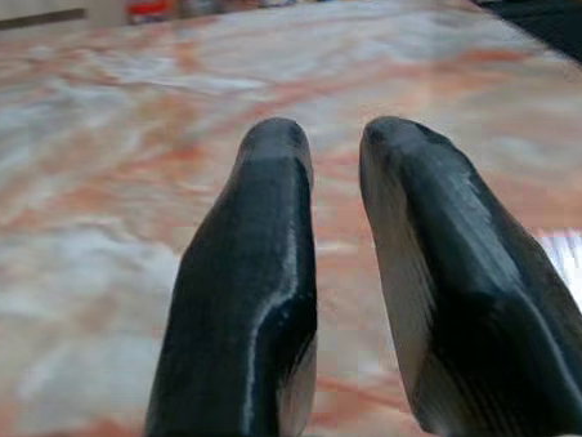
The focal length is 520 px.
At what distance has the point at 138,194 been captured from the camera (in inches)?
12.54

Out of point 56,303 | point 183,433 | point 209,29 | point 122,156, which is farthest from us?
point 209,29

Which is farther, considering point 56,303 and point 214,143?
point 214,143

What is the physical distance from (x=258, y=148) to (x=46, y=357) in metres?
0.170

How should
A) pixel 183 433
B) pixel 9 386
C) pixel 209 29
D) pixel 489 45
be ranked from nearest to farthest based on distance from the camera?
1. pixel 183 433
2. pixel 9 386
3. pixel 489 45
4. pixel 209 29

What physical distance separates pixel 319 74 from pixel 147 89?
0.559ft

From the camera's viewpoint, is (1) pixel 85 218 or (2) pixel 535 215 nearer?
(2) pixel 535 215

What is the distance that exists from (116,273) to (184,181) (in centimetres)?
9.0

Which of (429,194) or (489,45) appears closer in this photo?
(429,194)

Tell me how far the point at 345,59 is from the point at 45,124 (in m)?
0.288

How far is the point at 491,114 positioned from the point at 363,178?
0.292 meters

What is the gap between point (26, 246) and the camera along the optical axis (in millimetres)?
281

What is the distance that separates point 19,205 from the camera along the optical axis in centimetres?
32.4

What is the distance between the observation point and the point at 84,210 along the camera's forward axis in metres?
0.308

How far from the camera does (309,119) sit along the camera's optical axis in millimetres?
386

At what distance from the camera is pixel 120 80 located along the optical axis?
53.5 centimetres

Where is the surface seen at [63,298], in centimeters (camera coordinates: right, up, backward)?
(-10.6, -3.7, -24.1)

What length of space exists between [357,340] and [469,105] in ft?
0.798

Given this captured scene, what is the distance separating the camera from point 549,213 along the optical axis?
0.254m

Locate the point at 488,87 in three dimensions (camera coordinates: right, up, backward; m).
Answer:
(0.155, 0.103, -0.404)

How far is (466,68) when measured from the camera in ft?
1.457

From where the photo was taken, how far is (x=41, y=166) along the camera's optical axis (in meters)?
0.370

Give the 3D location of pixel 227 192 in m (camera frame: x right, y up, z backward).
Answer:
(-0.010, 0.004, -0.077)
